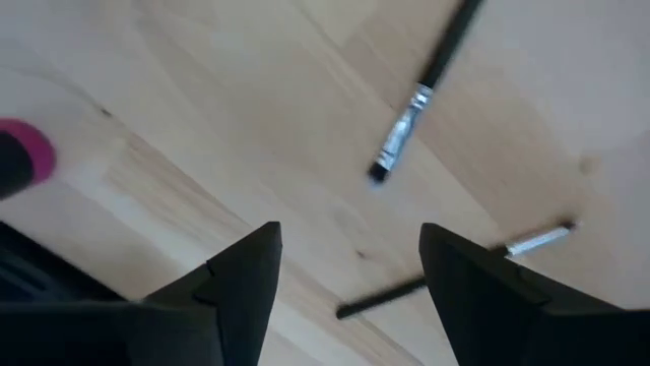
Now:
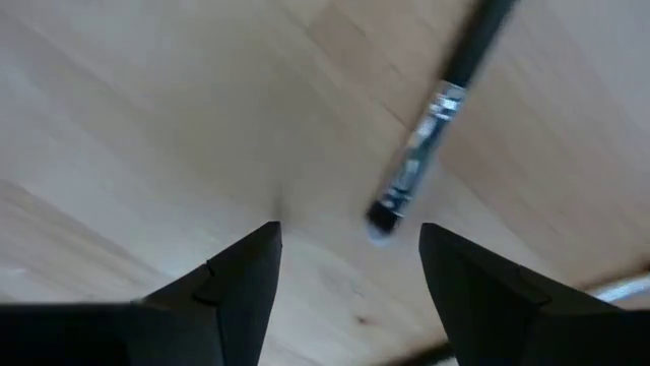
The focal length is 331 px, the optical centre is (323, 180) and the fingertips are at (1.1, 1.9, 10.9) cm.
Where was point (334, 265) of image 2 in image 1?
[342, 208]
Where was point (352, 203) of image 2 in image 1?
[356, 161]
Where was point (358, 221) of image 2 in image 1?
[361, 174]
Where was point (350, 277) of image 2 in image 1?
[354, 218]
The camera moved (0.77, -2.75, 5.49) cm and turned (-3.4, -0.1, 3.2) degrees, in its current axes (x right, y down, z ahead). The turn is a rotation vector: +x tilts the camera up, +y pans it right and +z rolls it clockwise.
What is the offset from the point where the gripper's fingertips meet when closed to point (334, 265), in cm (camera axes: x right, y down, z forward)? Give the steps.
Match in image 1: (342, 208)
Lens distortion: small
Corrected for the turn = (342, 208) rotated by (3.4, 0.1, -3.2) degrees = (344, 187)
Disparity in y = 187 - 265 = -78 px
Pixels from centre = 187 - 180 = 7 px
Depth = (focal length × move down - pixels from centre × move ahead) / disparity = (331 × (-2.75) - 7 × 5.49) / (-78) = (-910.25 - 38.43) / (-78) = -948.68 / (-78) = 12.2 cm
Right of the camera = (x - centre x) × depth / focal length = (334 - 323) × 12.2 / 331 = 0.4 cm
Down from the camera = (y - centre y) × depth / focal length = (265 - 180) × 12.2 / 331 = 3.1 cm
Offset = (right, down, depth) - fingertips = (0.4, 3.1, 12.2) - (1.1, 1.9, 10.9) = (-0.7, 1.2, 1.3) cm
Would closing now pinch that exact spot? maybe
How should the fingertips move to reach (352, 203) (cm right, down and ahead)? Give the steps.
Match in image 1: (356, 161)
Lens distortion: small
Corrected for the turn = (356, 161) rotated by (3.4, 0.1, -3.2) degrees = (355, 139)
Disparity in y = 139 - 203 = -64 px
Pixels from centre = 139 - 180 = -41 px
Depth = (focal length × move down - pixels from centre × move ahead) / disparity = (331 × (-2.75) - (-41) × 5.49) / (-64) = (-910.25 - (-225.09)) / (-64) = -685.16 / (-64) = 10.7 cm
Right of the camera = (x - centre x) × depth / focal length = (352 - 323) × 10.7 / 331 = 0.9 cm
Down from the camera = (y - centre y) × depth / focal length = (203 - 180) × 10.7 / 331 = 0.7 cm
Offset = (right, down, depth) - fingertips = (0.9, 0.7, 10.7) - (1.1, 1.9, 10.9) = (-0.2, -1.2, -0.2) cm
Would closing now pinch that exact spot? maybe
